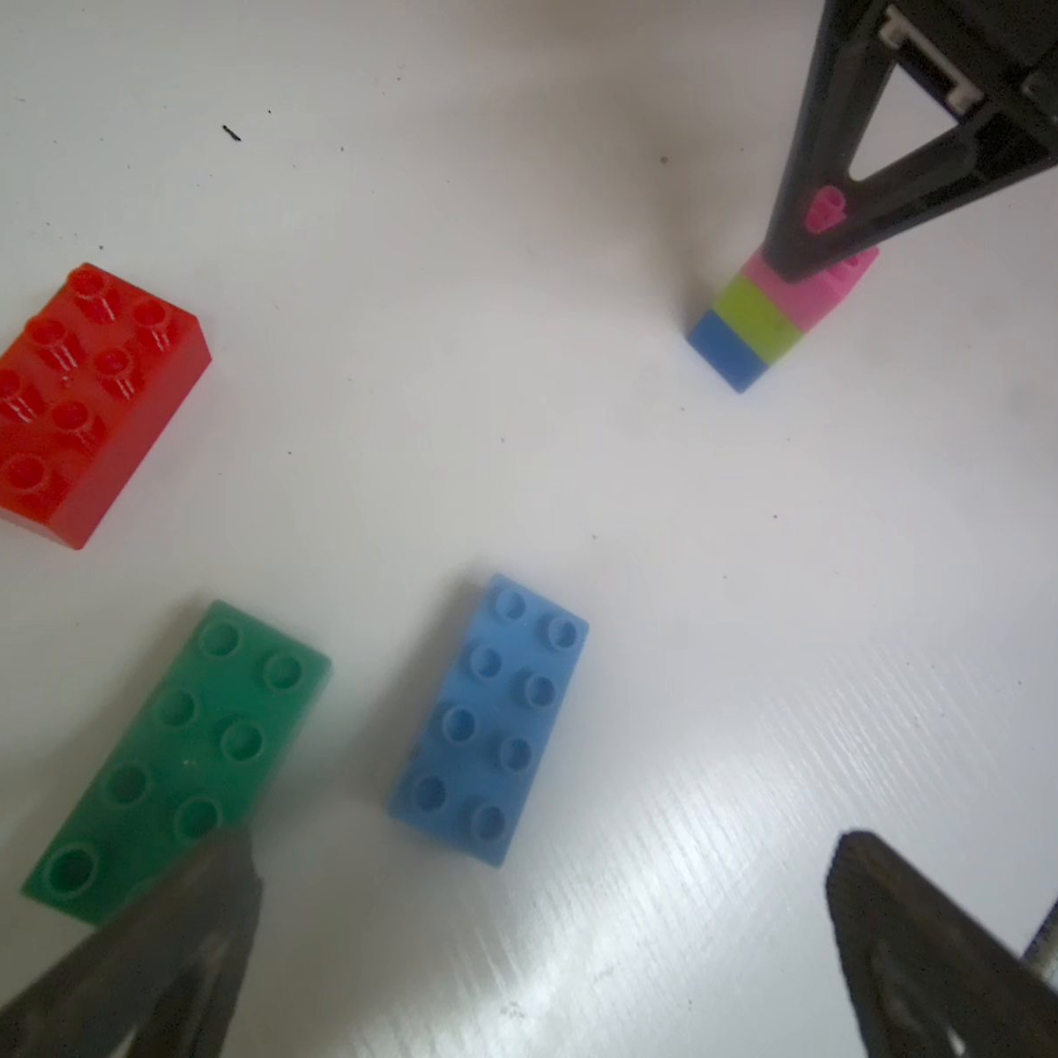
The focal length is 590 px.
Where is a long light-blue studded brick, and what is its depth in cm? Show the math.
Location: (493, 720)
Opposite edges: (437, 696), (548, 741)
Apparent size = sqrt((548 - 437)^2 + (741 - 696)^2) = 120 px
Real size ≈ 3.1 cm
Depth = focal length * real size / apparent size = 590 * 3.1 / 120 = 15.2 cm
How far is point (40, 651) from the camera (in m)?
0.14
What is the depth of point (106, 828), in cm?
12.1
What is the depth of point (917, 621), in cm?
23.1
